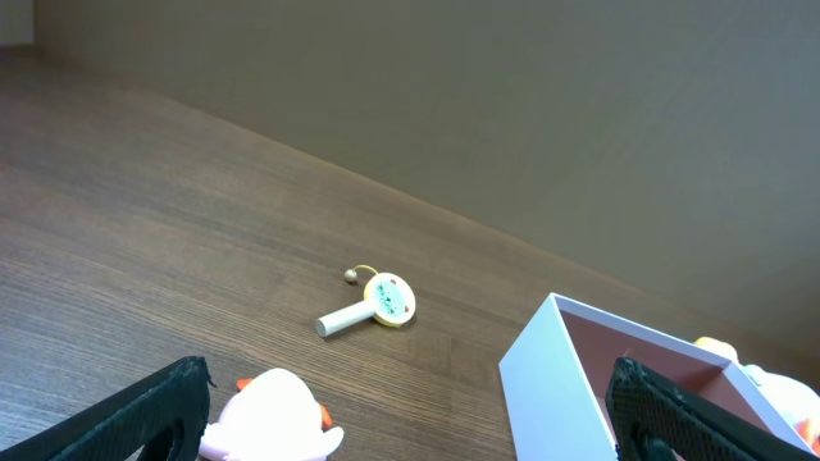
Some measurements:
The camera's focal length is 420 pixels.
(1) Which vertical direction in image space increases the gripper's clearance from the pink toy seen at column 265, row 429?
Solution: up
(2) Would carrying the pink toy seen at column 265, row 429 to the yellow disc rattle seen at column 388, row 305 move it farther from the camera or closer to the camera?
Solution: farther
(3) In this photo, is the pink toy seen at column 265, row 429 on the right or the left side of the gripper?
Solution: left
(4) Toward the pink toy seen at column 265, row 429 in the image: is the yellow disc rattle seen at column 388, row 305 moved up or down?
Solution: down
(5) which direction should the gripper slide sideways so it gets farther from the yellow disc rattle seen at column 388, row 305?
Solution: right
